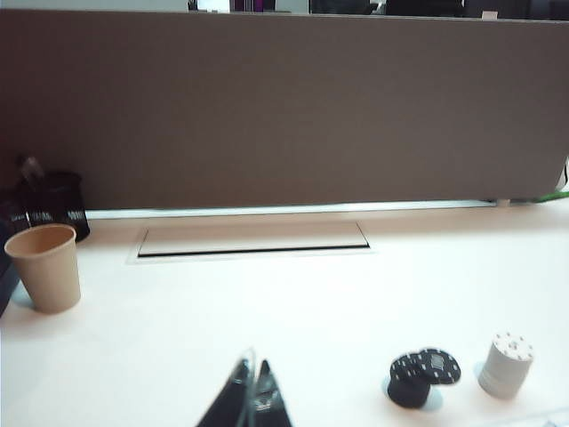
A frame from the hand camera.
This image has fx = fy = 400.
Give me the longest visible dimension of the paper cup at pixel (50, 277). Roughly is fine. Answer: About 107 millimeters.
